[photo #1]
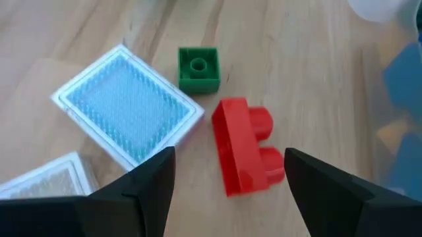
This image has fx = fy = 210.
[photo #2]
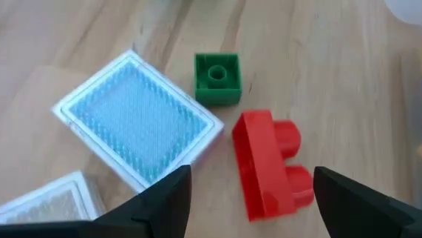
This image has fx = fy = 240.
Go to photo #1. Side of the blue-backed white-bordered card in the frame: left.
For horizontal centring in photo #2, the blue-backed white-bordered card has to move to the right.
